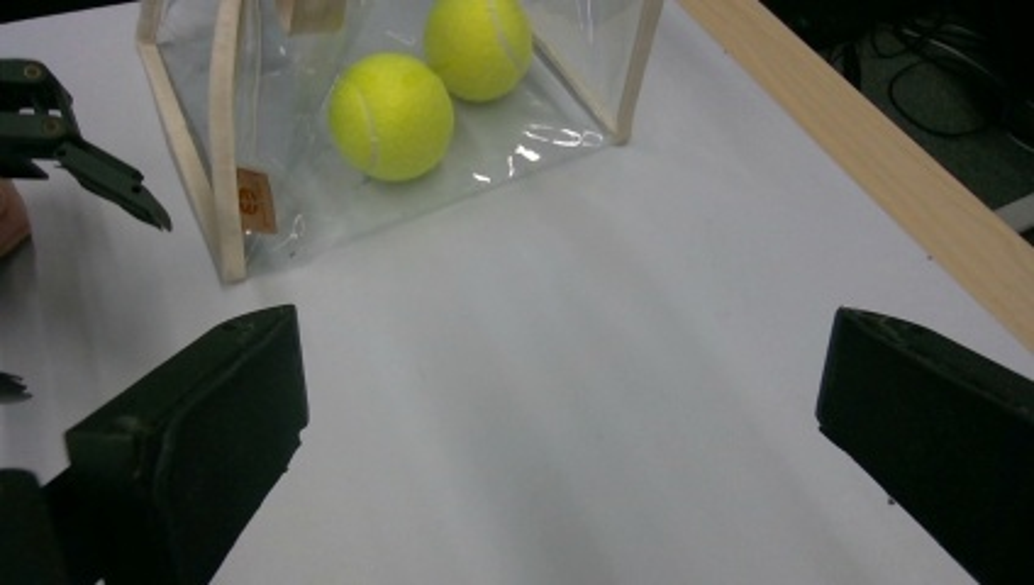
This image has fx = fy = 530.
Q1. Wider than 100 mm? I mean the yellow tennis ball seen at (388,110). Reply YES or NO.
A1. NO

